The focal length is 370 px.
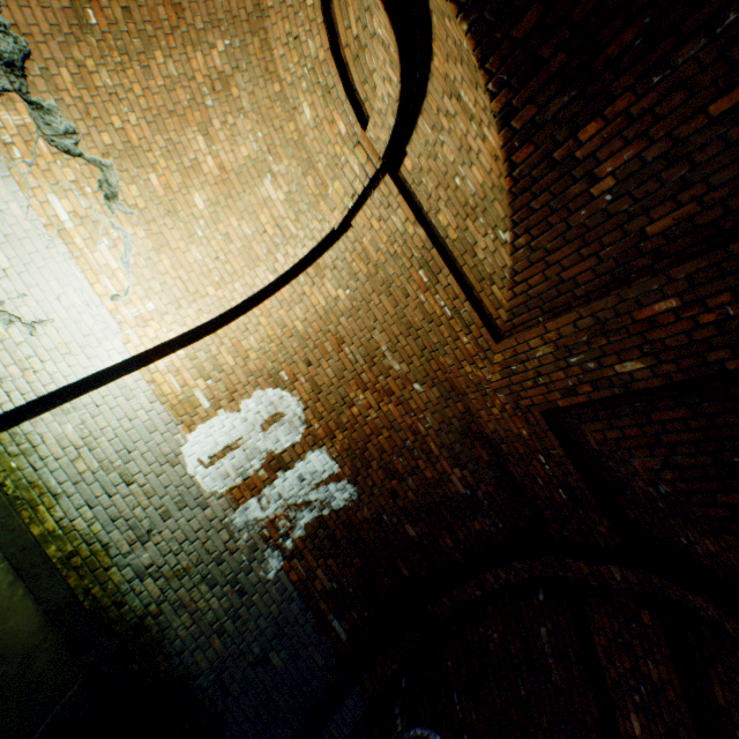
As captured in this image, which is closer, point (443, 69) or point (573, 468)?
point (443, 69)

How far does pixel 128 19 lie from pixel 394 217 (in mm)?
3746

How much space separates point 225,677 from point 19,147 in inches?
246

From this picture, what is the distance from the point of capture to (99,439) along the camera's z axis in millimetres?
4094

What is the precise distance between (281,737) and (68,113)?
24.5 ft

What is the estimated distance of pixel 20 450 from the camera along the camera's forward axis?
12.3 feet

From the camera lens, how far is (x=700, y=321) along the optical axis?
250cm

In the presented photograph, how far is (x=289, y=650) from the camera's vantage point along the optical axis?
173 inches

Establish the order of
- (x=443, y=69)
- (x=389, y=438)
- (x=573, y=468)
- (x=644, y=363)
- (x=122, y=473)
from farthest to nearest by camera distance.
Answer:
1. (x=389, y=438)
2. (x=122, y=473)
3. (x=573, y=468)
4. (x=644, y=363)
5. (x=443, y=69)

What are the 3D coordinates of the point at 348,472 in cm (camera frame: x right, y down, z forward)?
(-30, 143, 511)

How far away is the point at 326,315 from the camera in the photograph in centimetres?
496

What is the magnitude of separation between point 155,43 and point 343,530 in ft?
20.8

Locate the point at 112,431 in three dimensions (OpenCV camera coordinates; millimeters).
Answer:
(-2898, 697, 4168)

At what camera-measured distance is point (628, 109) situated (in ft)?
6.62

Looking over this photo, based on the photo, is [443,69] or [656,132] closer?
[656,132]

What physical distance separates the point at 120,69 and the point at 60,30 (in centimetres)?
57

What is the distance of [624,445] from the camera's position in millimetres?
3273

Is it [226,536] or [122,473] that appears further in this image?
[226,536]

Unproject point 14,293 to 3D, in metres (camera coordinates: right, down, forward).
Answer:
(-3.85, -0.82, 4.01)

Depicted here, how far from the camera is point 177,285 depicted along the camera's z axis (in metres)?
4.83

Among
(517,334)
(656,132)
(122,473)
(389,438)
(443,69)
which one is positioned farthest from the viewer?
(389,438)

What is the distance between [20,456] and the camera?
3.74 metres

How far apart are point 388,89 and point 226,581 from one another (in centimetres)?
515
